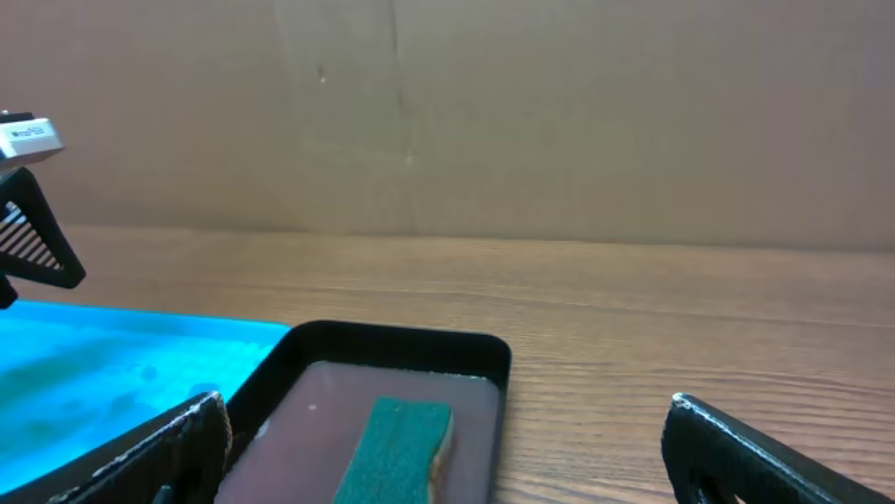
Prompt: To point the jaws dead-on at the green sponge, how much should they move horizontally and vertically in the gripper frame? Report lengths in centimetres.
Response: The offset is 2.4 cm to the left and 15.2 cm down.

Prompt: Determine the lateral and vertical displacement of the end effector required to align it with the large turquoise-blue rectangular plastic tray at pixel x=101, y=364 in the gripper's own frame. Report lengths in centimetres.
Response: The in-plane displacement from the gripper axis to the large turquoise-blue rectangular plastic tray at pixel x=101, y=364 amounts to 31.3 cm to the left and 19.3 cm down.

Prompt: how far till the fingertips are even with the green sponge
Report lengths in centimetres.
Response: That'd be 13.3 cm.

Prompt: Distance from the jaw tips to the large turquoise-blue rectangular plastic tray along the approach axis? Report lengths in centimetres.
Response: The large turquoise-blue rectangular plastic tray: 25.4 cm.

